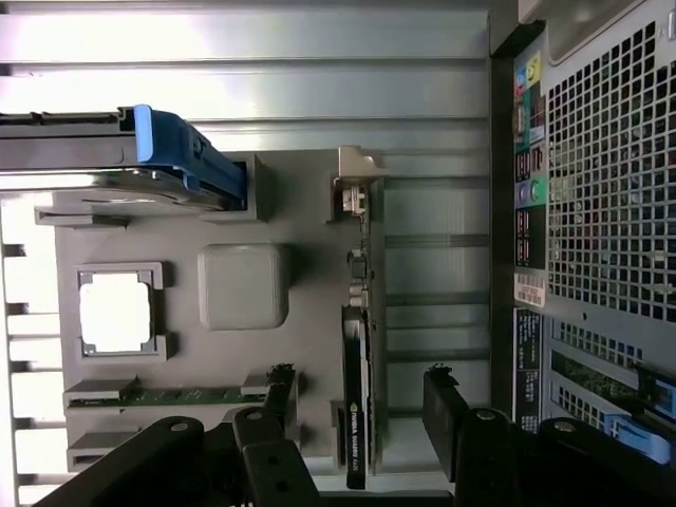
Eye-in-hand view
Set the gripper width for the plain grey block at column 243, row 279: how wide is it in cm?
For the plain grey block at column 243, row 279, the width is 2.9cm.

